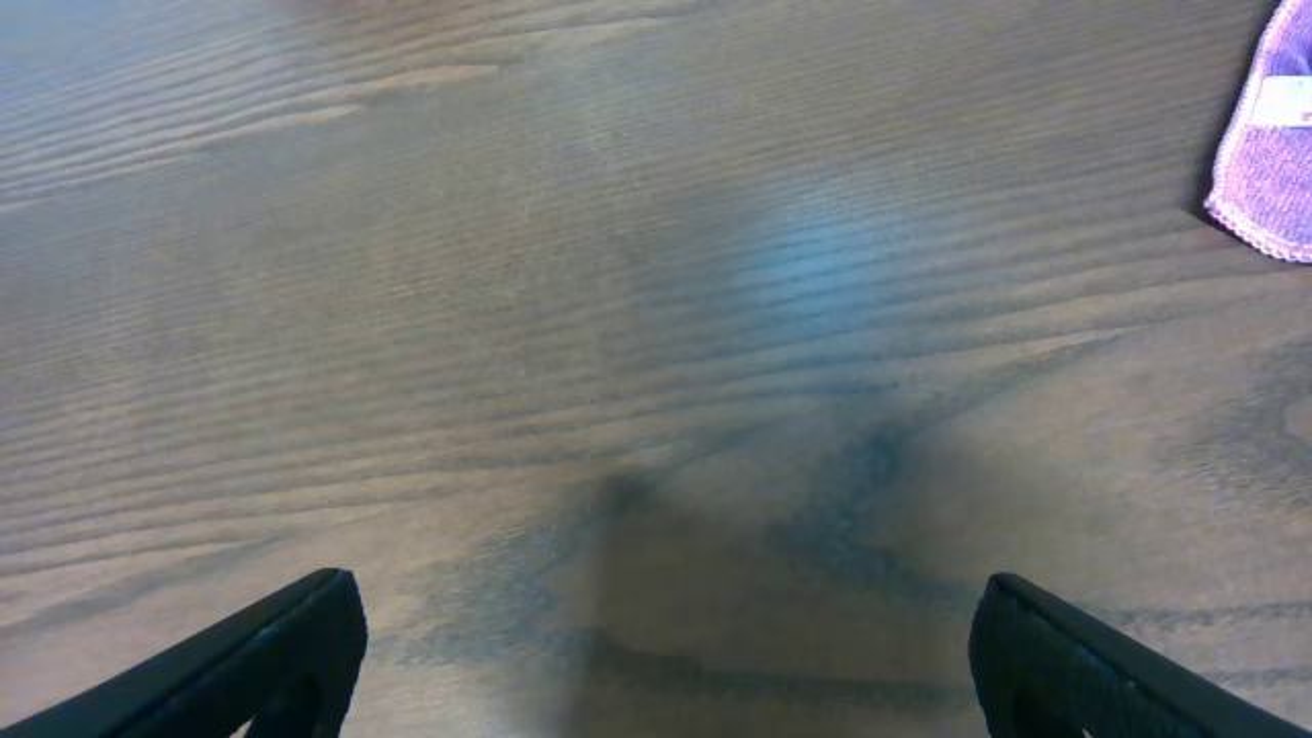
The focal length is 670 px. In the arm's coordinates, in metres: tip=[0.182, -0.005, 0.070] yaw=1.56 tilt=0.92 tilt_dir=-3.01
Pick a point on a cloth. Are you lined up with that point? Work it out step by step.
Cloth: pixel (1269, 144)
Spot straight below the gripper: (711, 645)
Error right in the picture: about 0.172 m
Error up in the picture: about 0.140 m
Picture right, in the arm's axes = (cos(yaw), sin(yaw)) = (cos(1.56), sin(1.56)) = (0.011, 1.000)
Picture up, in the arm's axes = (-sin(yaw), cos(yaw)) = (-1.000, 0.011)
Move = error right * picture right + error up * picture up = 0.172 * (0.011, 1.000) + 0.140 * (-1.000, 0.011) = (-0.138, 0.174) m
Goal = tip + move = (0.182, -0.005) + (-0.138, 0.174) = (0.044, 0.169) m
Distance to move = sqrt((-0.138)^2 + 0.174^2) = 0.222 m
Lined up (within 0.02 m)? 0.222 >= 0.02, so no
